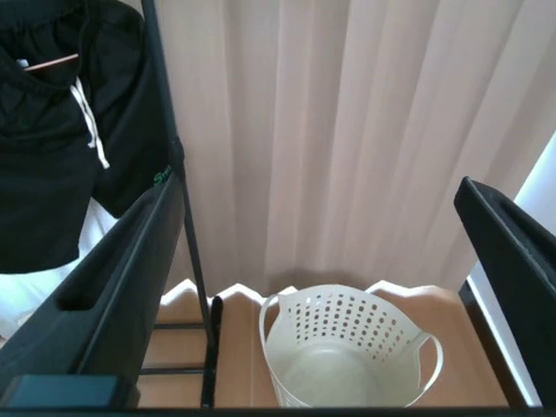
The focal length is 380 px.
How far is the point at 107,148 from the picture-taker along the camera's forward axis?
2.604 feet

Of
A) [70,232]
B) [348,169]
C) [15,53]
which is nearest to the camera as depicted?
[15,53]

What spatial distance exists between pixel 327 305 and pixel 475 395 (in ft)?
1.891

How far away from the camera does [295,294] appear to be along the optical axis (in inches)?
43.83

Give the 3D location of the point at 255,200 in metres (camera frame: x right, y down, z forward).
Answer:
(-0.067, -0.023, 1.139)

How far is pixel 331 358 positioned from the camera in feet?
4.121

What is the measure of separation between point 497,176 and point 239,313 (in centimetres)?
99.6

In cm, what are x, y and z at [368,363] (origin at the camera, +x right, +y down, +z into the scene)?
(29.6, 50.2, 119.7)

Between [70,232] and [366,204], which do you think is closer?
[70,232]

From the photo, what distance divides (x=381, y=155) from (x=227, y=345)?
2.713 ft

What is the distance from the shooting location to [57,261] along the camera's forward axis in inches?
32.66

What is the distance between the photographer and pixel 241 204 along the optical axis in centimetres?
115.6

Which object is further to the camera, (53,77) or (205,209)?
(205,209)

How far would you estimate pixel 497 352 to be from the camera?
4.097ft

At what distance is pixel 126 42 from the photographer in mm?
739

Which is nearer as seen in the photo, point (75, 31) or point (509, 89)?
point (75, 31)

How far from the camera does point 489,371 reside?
1.243 m

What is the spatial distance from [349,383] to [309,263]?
0.413 m

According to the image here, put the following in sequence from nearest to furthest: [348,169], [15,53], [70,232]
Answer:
1. [15,53]
2. [70,232]
3. [348,169]

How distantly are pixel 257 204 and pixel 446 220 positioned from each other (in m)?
0.629

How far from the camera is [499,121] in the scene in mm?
977

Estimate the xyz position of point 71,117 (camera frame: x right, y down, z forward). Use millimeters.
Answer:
(-386, -170, 707)

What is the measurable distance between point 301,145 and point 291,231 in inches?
12.74
